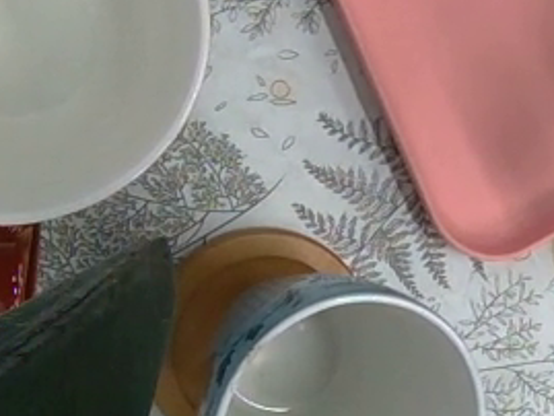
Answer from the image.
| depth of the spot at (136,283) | 0.14 m |
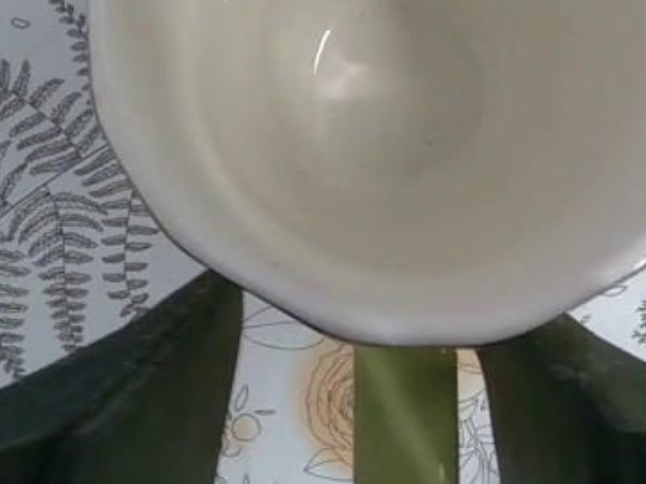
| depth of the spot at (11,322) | 0.23 m |
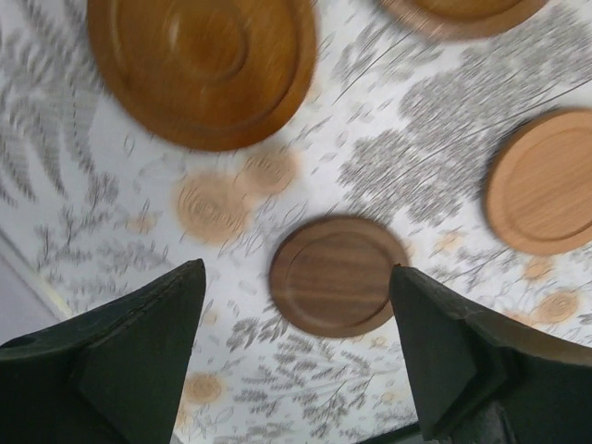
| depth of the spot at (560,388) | 0.05 m |
